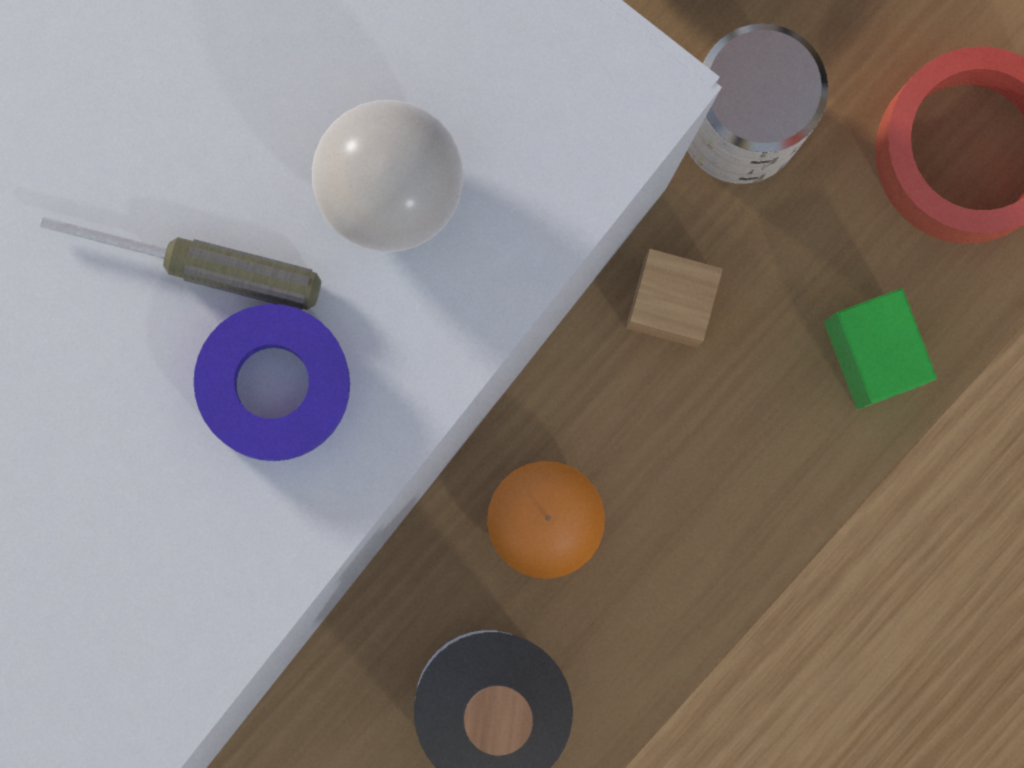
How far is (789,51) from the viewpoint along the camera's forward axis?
5.032 feet

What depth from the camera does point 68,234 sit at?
131.7cm

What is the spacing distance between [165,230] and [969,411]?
1.318m

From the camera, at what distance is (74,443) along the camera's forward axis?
1311mm

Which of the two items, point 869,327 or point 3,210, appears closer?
point 3,210

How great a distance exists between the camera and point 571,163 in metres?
1.325

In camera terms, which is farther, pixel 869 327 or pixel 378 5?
pixel 869 327

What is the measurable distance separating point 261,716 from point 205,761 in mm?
93

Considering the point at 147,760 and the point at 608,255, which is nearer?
the point at 147,760

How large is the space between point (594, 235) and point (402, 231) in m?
0.098

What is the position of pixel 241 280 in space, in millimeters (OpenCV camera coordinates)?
(-116, -44, 1301)

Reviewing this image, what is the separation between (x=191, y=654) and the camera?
1305 millimetres

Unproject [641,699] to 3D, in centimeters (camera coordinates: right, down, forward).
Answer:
(7.0, 17.0, 162.9)

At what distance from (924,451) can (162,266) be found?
4.274 ft

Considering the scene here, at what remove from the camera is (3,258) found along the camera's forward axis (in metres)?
1.316

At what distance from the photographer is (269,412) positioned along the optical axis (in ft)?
4.310

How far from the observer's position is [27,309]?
1314 mm
